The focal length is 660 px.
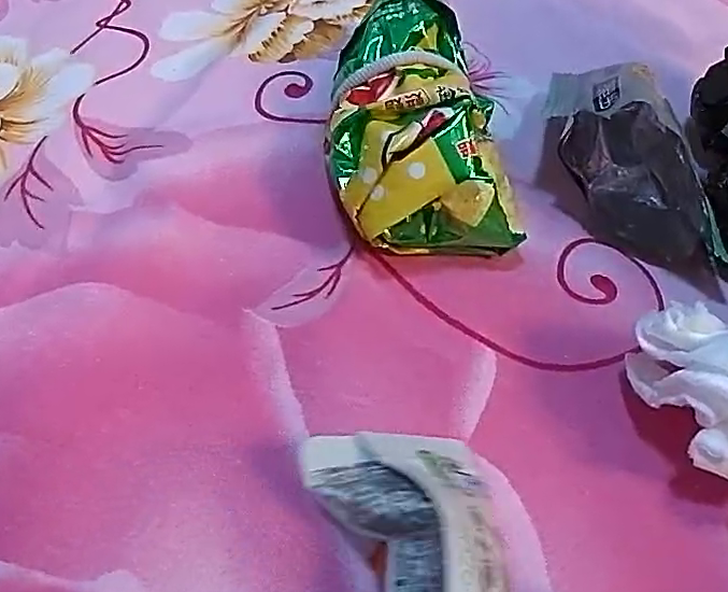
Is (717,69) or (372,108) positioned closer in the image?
(372,108)

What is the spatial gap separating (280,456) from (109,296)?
6.4 cm

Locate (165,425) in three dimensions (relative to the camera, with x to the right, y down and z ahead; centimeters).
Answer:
(-4.5, 2.6, 14.0)

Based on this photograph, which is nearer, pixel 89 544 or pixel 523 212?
pixel 89 544

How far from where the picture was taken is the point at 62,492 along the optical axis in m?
0.127

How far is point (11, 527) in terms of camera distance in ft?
0.396

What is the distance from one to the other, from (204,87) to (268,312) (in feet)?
0.343

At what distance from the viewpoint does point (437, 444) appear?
0.143 metres

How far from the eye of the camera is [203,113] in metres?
0.214

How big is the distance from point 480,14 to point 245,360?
0.195 meters

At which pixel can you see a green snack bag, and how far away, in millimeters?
(419, 125), 161 millimeters

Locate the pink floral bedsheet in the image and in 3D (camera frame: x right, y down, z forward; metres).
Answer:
(5, 437), at (-0.084, 0.026, 0.134)

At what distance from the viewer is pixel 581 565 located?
0.127m

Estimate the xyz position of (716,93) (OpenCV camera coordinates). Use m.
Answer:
(0.124, -0.082, 0.214)

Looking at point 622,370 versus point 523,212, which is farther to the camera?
point 523,212

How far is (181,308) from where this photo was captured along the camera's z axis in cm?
16.2

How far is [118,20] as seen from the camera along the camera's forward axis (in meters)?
0.249

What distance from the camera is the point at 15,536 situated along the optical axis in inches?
4.71

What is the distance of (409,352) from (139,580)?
0.269ft
